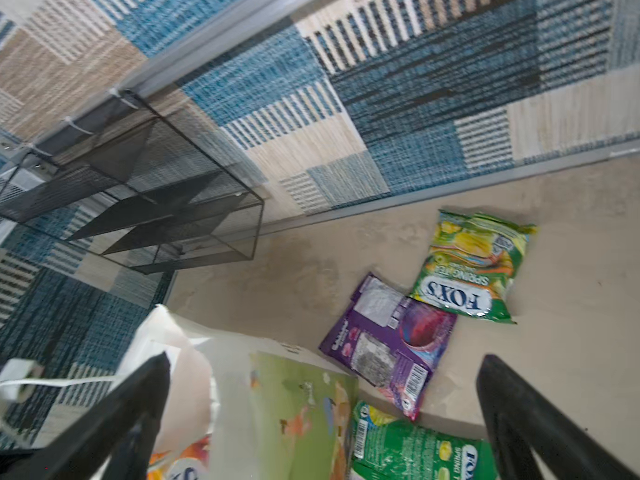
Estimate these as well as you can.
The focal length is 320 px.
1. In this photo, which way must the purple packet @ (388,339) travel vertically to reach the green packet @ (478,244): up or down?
Up
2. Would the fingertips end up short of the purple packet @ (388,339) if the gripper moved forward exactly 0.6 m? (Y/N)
N
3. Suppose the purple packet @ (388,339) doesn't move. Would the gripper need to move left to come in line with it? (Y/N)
N
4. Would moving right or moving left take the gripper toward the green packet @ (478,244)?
Right
